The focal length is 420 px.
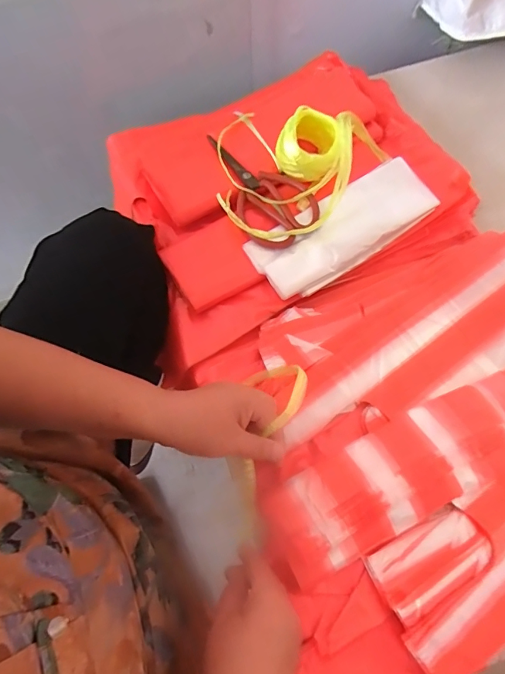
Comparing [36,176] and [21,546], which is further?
[36,176]

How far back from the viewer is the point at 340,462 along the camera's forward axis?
0.43 m

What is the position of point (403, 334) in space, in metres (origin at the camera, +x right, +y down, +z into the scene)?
(0.180, -0.002, 0.505)

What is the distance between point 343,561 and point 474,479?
0.16m

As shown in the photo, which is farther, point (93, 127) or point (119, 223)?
point (93, 127)

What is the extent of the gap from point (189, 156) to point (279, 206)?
0.504ft

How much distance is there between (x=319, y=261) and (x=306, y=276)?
0.03 meters

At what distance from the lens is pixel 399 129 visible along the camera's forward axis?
63.7 cm

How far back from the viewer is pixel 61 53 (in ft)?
2.17

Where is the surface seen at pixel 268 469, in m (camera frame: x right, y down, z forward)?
(0.017, 0.145, 0.462)

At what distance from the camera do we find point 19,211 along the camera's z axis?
94.2 centimetres

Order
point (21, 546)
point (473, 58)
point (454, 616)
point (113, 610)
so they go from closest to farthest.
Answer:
point (21, 546) → point (113, 610) → point (454, 616) → point (473, 58)

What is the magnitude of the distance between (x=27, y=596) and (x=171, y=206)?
47.8cm

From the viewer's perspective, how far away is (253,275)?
1.821ft

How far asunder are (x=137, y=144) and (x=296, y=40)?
360 mm

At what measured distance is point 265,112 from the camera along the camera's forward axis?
650 mm

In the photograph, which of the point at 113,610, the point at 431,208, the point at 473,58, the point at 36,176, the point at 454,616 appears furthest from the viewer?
the point at 36,176

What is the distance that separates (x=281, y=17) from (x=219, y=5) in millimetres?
116

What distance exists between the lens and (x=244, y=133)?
611 mm

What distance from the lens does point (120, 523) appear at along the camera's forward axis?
38.8cm

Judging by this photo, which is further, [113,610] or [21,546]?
[113,610]

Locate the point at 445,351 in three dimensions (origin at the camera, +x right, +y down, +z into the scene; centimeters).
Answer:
(23.0, 1.8, 50.4)

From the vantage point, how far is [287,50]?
0.76m
